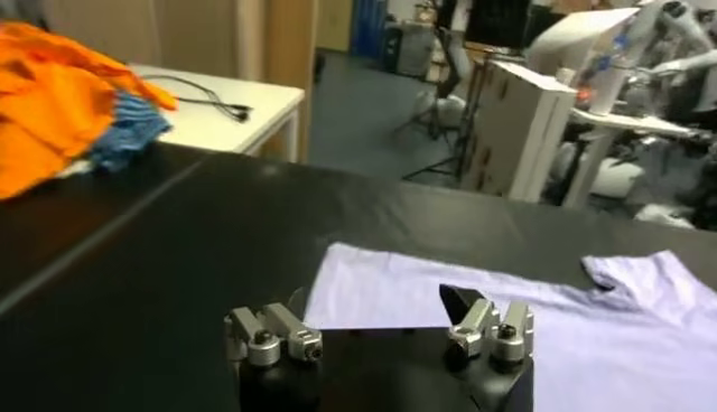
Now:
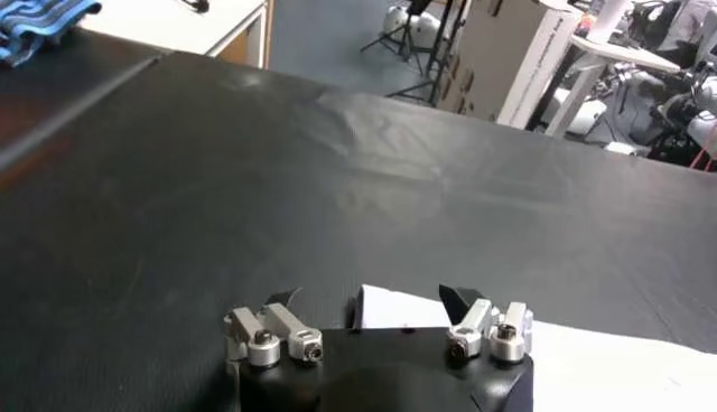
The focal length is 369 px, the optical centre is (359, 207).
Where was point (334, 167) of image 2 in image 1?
[326, 234]
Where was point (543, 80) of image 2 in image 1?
[550, 152]
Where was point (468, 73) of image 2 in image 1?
[485, 149]
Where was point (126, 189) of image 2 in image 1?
[175, 252]
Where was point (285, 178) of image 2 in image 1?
[287, 243]
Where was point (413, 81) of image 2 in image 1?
[442, 157]
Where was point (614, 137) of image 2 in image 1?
[656, 198]
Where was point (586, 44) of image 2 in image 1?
[588, 116]
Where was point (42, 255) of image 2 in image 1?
[119, 294]
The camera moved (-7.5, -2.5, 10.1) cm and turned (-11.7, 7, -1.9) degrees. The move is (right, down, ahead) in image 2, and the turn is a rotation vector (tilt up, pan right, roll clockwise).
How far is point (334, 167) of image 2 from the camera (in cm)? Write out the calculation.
In image 1: (326, 234)
Lens distortion: small
Corrected for the turn = (326, 234) rotated by (11.7, -7, 1.9) degrees = (280, 156)
Parallax in x = 280 − 334 = -54 px
Pixels from centre = 280 − 359 = -79 px
Depth = (focal length × move right − pixels from centre × move ahead) ÷ parallax = (369 × (-7.5) − (-79) × 10.1) ÷ (-54) = (-2767.5 − (-797.9)) ÷ (-54) = -1969.6 ÷ (-54) = 36.5 cm
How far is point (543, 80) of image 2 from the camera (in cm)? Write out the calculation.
In image 1: (550, 152)
Lens distortion: small
Corrected for the turn = (550, 152) rotated by (11.7, -7, 1.9) degrees = (507, 82)
Parallax in x = 507 − 543 = -36 px
Pixels from centre = 507 − 359 = 148 px
Depth = (focal length × move right − pixels from centre × move ahead) ÷ parallax = (369 × (-7.5) − 148 × 10.1) ÷ (-36) = (-2767.5 − 1494.8) ÷ (-36) = -4262.3 ÷ (-36) = 118.4 cm
